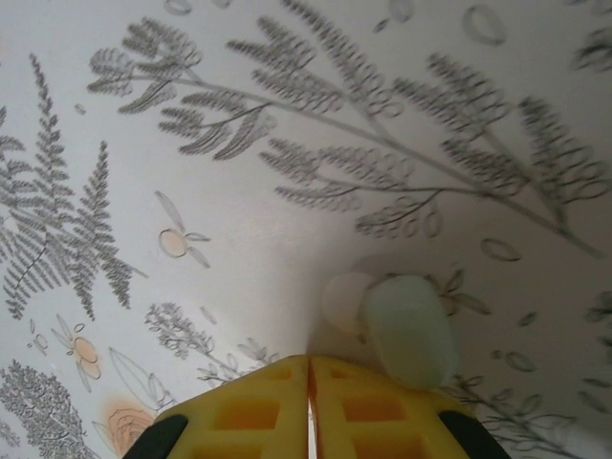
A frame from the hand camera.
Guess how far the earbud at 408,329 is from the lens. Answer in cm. Somewhere near 7.3 centimeters.
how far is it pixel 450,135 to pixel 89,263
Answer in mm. Just about 107 millimeters.
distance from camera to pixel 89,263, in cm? Its depth is about 11.3 centimeters.
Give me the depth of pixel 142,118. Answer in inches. The camera is 3.4 inches from pixel 142,118.
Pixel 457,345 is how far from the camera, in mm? Maybe 76 millimeters.
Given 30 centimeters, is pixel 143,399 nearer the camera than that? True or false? True
